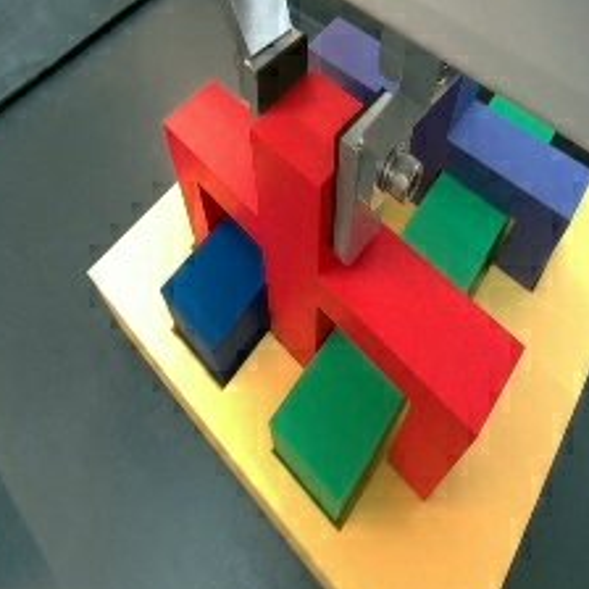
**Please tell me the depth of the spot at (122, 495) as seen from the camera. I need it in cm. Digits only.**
23.6

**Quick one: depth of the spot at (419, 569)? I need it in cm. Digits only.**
16.8

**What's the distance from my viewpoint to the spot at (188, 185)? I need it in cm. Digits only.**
20.4

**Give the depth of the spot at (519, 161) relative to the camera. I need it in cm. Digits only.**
19.7

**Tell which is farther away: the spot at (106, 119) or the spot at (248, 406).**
spot at (106, 119)

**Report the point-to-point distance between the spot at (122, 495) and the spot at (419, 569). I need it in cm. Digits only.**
16.5

